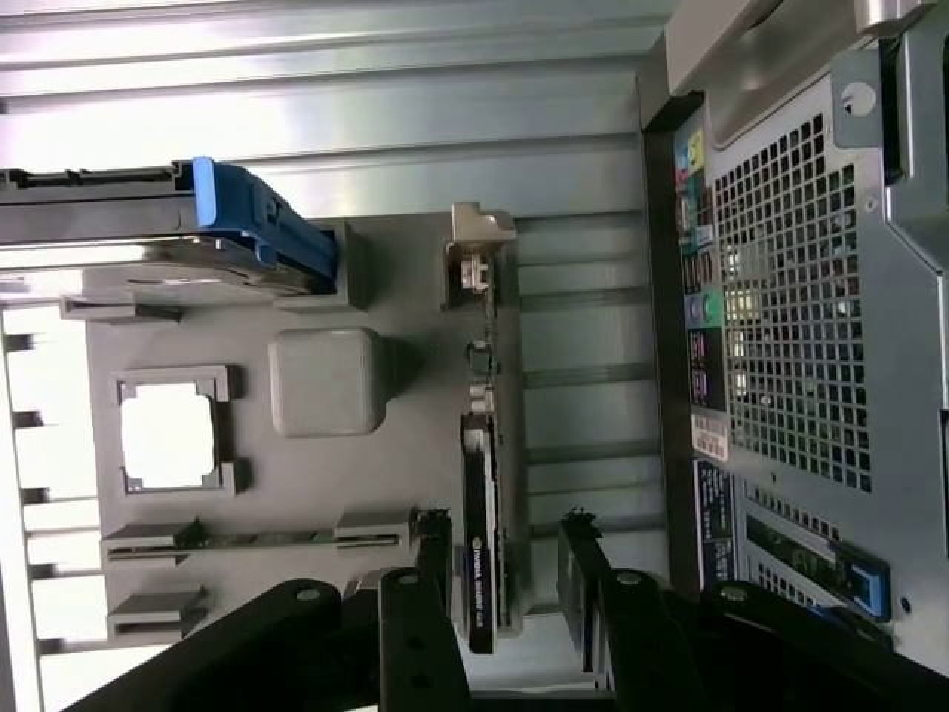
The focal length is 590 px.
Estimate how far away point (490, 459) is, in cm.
21.9
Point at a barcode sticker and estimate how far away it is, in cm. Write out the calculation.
Pixel: (709, 433)
Edges: (709, 419), (709, 456)
Span in pixels = 456 - 419 = 37 px
Actual span ≈ 1.7 cm
Depth = focal length * actual span / span in pixels = 590 * 1.7 / 37 = 27.1 cm
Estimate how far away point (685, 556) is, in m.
0.288
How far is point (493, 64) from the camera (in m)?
0.293
